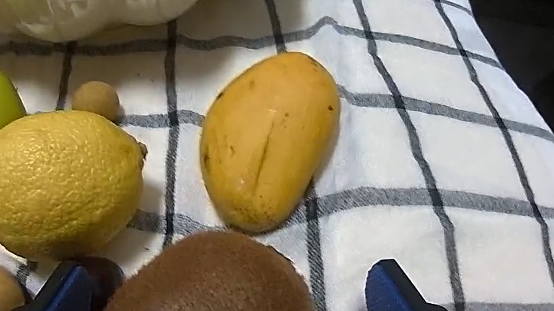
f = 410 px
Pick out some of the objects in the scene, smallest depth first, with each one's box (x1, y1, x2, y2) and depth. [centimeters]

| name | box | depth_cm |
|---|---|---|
| yellow mango | [199, 52, 339, 233] | 14.6 |
| small tan longan | [71, 80, 120, 122] | 17.7 |

